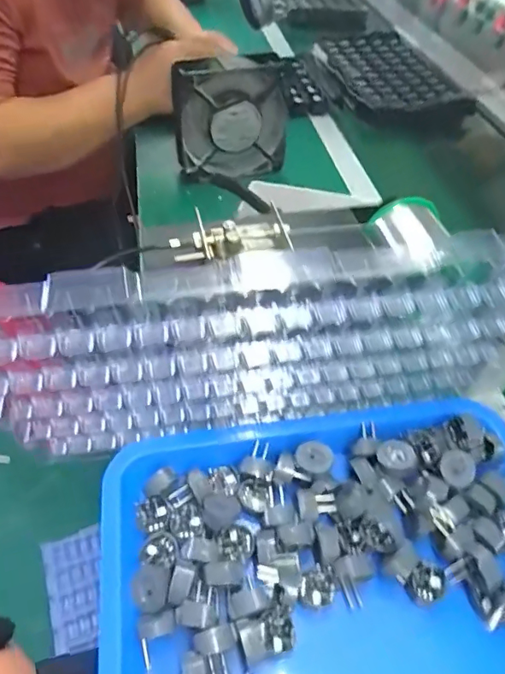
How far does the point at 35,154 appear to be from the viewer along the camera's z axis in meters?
0.638

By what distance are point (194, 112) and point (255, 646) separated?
23.25 inches

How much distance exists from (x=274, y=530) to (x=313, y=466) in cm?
5.4

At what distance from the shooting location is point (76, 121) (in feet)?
2.125

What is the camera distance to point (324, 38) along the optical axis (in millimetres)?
1098

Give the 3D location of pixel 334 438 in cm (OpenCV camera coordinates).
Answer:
(6.8, 8.5, 41.7)

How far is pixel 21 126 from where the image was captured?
617 millimetres

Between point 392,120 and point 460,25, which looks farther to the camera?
point 460,25

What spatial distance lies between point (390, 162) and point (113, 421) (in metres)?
0.841

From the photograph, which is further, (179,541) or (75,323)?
(179,541)

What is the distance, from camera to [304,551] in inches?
14.43

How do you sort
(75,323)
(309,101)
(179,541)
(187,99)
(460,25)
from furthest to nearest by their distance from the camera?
(460,25)
(309,101)
(187,99)
(179,541)
(75,323)

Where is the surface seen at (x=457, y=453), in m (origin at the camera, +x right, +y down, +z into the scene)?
(0.160, 0.091, 0.393)

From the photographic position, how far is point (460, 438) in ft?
1.315

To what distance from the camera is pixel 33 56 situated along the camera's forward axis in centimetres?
63.0

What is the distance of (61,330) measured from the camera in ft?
0.879

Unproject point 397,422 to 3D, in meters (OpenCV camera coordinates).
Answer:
(0.122, 0.072, 0.423)

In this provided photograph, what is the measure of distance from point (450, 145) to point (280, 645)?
3.060ft

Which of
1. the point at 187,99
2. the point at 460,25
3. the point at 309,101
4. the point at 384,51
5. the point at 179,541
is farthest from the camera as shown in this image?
the point at 460,25

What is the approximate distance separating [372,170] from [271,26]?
0.330 meters

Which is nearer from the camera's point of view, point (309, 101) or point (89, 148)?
point (89, 148)

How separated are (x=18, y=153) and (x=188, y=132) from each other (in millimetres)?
221

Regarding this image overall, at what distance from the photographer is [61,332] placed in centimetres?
27.1
